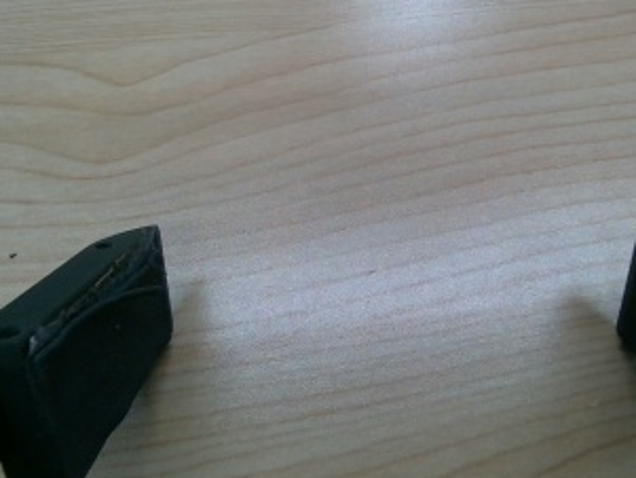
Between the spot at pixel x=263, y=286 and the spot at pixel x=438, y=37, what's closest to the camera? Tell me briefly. Pretty sure it's the spot at pixel x=263, y=286.
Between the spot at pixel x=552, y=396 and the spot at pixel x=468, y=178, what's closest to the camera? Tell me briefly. Pretty sure it's the spot at pixel x=552, y=396.
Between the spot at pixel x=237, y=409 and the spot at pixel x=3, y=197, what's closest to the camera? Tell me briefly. Pretty sure it's the spot at pixel x=237, y=409.
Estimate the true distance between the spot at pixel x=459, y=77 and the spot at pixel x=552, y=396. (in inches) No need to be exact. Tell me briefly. Somewhere around 3 inches.
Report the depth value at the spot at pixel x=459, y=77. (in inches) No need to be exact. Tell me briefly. About 5 inches from the camera.
